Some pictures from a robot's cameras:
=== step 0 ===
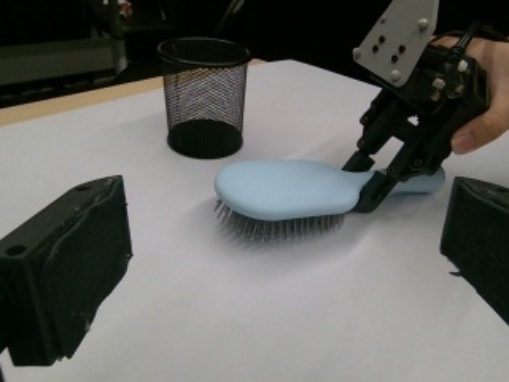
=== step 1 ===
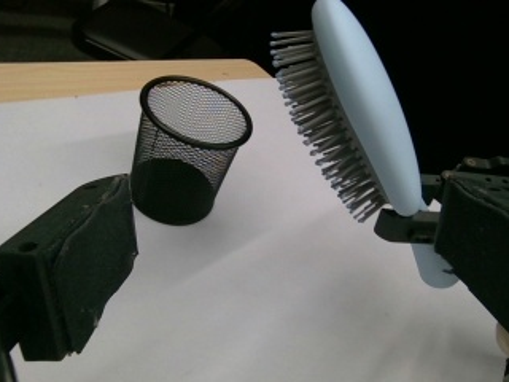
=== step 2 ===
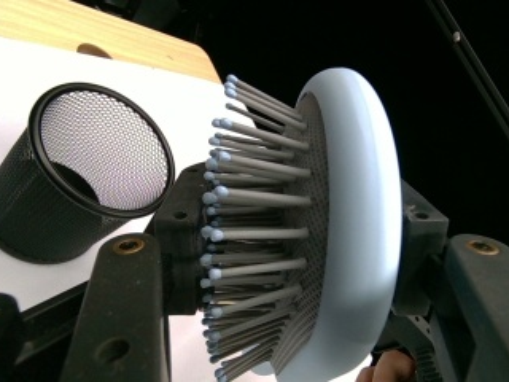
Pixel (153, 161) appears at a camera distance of 24.6 centimetres.
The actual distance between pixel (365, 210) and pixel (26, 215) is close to 20.6 centimetres.
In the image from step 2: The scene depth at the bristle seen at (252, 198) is 8.5 centimetres.
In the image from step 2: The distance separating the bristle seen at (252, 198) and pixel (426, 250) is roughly 4.4 centimetres.
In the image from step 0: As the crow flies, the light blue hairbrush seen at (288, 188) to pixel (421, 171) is 10.2 centimetres.
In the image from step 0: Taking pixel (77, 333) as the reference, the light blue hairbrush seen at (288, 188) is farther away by 19.1 centimetres.
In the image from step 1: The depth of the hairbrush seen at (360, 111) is 13.4 centimetres.
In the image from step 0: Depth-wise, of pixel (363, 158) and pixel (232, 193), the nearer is pixel (232, 193).
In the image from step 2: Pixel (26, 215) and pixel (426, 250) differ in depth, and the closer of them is pixel (426, 250).
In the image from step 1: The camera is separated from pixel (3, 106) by 33.0 centimetres.
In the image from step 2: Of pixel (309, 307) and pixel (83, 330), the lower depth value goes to pixel (83, 330).
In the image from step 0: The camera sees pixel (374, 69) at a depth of 23.9 centimetres.
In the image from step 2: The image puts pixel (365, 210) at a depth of 7.1 centimetres.
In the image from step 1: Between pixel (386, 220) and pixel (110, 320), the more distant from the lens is pixel (110, 320).
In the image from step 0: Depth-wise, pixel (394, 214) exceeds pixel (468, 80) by 8.0 centimetres.
